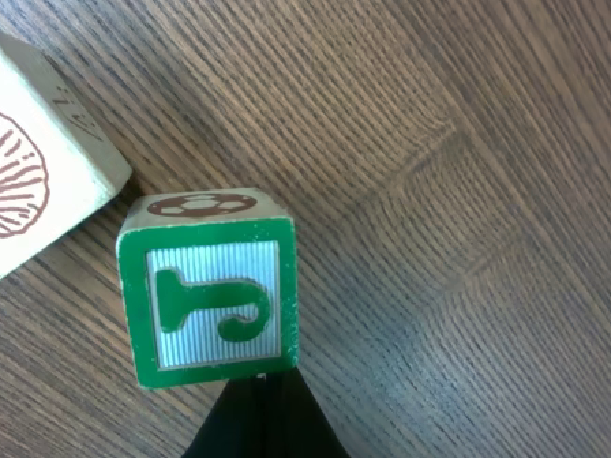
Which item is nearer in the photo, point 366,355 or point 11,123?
point 11,123

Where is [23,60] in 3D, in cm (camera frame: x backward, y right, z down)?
(-6.6, -4.4, -2.7)

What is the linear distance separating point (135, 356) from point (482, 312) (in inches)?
3.85

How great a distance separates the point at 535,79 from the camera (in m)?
0.116

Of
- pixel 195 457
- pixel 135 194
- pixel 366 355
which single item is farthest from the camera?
pixel 366 355

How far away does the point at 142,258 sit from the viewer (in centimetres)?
6.8

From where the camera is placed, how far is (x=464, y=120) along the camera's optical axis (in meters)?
0.113

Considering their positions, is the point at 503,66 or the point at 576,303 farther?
the point at 576,303

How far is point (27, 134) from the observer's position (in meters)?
0.062

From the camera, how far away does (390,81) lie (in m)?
0.105

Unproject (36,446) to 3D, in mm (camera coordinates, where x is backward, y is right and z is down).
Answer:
(-104, -67, 55)

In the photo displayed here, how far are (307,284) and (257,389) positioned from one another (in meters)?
0.037

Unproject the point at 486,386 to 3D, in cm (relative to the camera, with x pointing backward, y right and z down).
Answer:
(-13.8, 5.4, 4.8)

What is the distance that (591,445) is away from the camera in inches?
6.20

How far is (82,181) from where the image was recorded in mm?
66

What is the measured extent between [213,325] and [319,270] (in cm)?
4.4

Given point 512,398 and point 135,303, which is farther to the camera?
point 512,398

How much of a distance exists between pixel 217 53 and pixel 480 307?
0.320 feet

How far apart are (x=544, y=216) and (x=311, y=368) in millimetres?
77

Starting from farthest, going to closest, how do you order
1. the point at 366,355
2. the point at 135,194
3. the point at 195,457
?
1. the point at 366,355
2. the point at 135,194
3. the point at 195,457

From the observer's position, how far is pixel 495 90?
0.113 meters

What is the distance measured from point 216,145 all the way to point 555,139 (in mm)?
89

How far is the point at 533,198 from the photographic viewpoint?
125 millimetres
